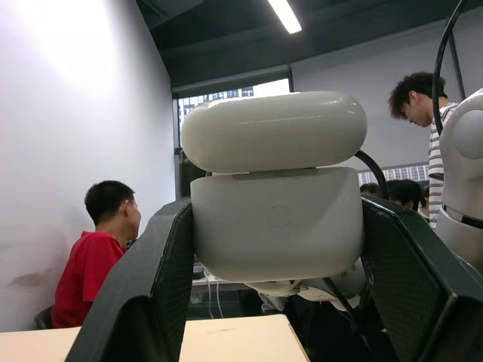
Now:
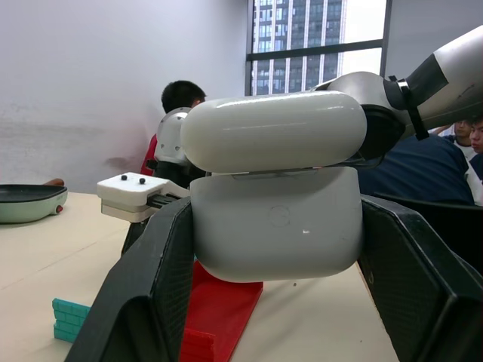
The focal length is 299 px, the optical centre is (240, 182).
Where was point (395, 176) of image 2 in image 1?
hidden
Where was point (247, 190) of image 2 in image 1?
moved
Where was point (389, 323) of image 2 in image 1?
on the gripper
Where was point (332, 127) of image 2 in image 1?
moved
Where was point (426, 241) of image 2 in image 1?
on the gripper
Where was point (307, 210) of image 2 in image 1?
moved
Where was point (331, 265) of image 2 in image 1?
on the gripper
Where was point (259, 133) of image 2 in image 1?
moved
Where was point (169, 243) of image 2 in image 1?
on the gripper
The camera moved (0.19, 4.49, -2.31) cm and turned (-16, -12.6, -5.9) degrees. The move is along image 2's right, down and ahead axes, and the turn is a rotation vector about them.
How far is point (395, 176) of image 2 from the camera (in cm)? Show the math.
Match in image 1: hidden, so can't triangulate
Estimated depth: about 96.8 cm
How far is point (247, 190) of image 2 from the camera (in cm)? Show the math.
Match in image 1: it moved, so can't triangulate
Estimated depth: about 8.6 cm
